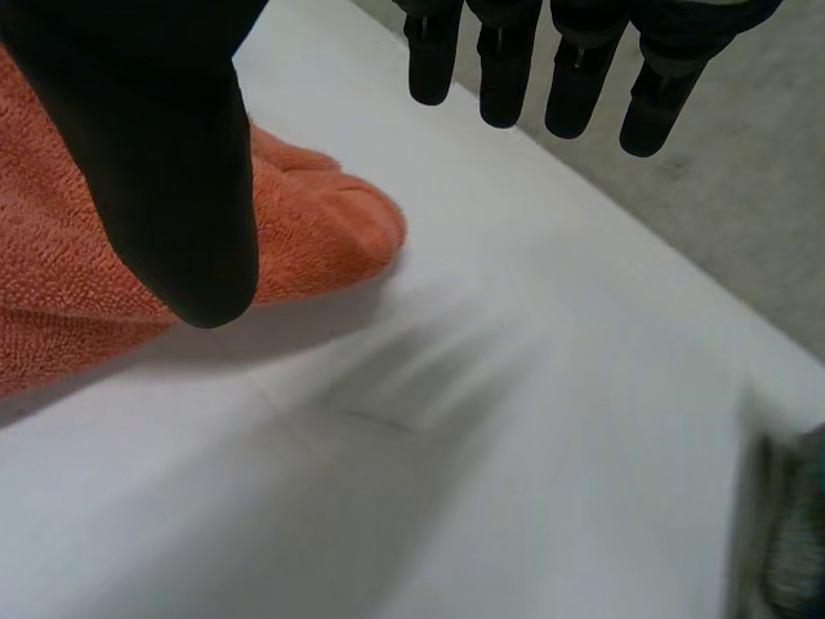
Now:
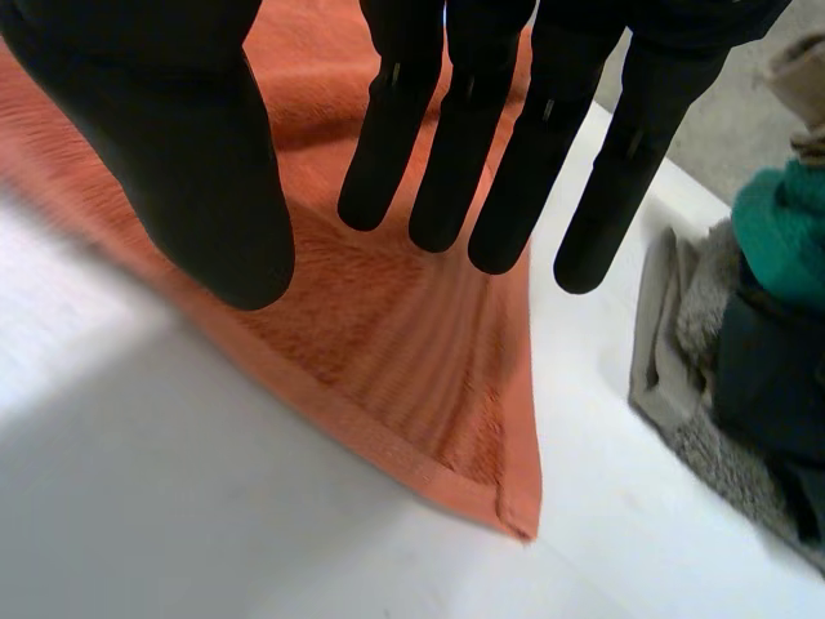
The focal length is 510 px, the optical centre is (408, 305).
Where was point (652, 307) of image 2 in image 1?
[745, 534]
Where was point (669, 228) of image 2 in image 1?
[765, 432]
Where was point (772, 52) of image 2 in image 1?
out of view
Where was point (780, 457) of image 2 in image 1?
out of view
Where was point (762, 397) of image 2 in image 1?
out of view
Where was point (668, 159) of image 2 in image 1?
[767, 322]
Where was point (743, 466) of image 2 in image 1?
out of view
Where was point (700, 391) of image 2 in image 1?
out of view
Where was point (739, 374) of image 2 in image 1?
out of view
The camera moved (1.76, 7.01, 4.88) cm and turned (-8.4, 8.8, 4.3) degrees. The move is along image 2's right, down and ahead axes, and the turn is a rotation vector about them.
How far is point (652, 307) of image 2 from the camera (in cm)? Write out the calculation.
Same point in image 1: (745, 534)
Lens distortion: small
With the camera's turn undone = (745, 534) rotated by (8.4, -8.8, -4.3) degrees = (641, 415)
Parallax in y = 415 − 307 = 108 px
Pixels from centre = 415 − 305 = 110 px
Depth = (focal length × move down − pixels from centre × move ahead) ÷ parallax = (510 × 7.01 − 110 × 4.88) ÷ 108 = (3575.1 − 536.8) ÷ 108 = 3038.3 ÷ 108 = 28.1 cm
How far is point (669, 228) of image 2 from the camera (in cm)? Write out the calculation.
Same point in image 1: (765, 432)
Lens distortion: small
With the camera's turn undone = (765, 432) rotated by (8.4, -8.8, -4.3) degrees = (658, 326)
Parallax in y = 326 − 228 = 98 px
Pixels from centre = 326 − 305 = 21 px
Depth = (focal length × move down − pixels from centre × move ahead) ÷ parallax = (510 × 7.01 − 21 × 4.88) ÷ 98 = (3575.1 − 102.48) ÷ 98 = 3472.62 ÷ 98 = 35.4 cm
